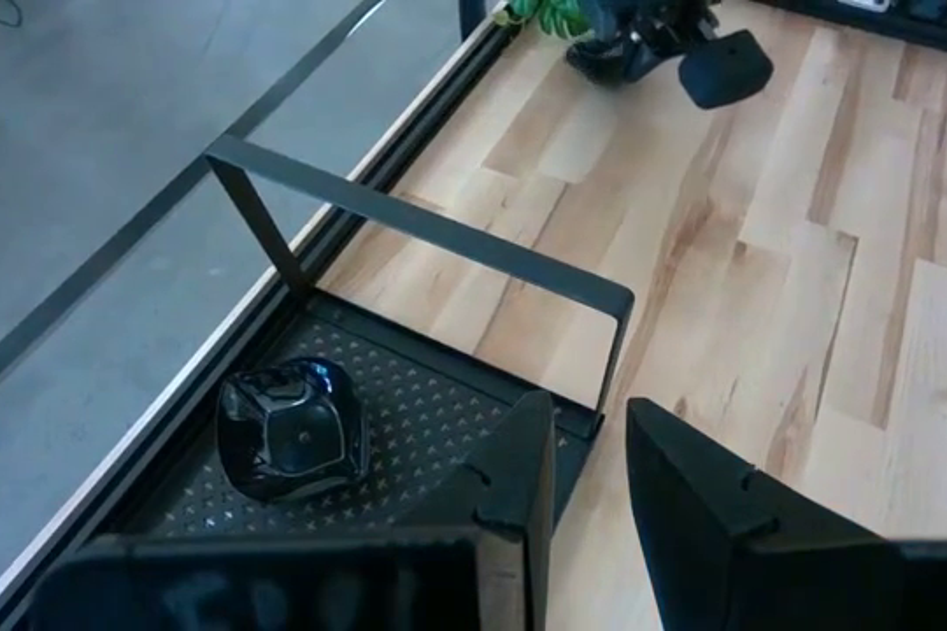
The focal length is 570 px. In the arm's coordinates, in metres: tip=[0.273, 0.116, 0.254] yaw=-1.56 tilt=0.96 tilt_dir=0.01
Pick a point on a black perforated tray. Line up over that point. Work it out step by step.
Black perforated tray: pixel (439, 397)
Where the gripper would land: (563, 612)
Offset right in the image ≈ -0.080 m
Offset up in the image ≈ 0.127 m
Image right, in the arm's axes = (cos(yaw), sin(yaw)) = (cos(-1.56), sin(-1.56)) = (0.011, -1.000)
Image up, in the arm's axes = (-sin(yaw), cos(yaw)) = (1.000, 0.011)
Move = offset right × image right + offset up × image up = -0.080 × (0.011, -1.000) + 0.127 × (1.000, 0.011) = (0.126, 0.081) m
Target = tip + move = (0.273, 0.116) + (0.126, 0.081) = (0.399, 0.197) m
Distance to move = √(0.126² + 0.081²) = 0.150 m
Lined up before the move (within 0.02 m)? 0.150 ≥ 0.02, so no
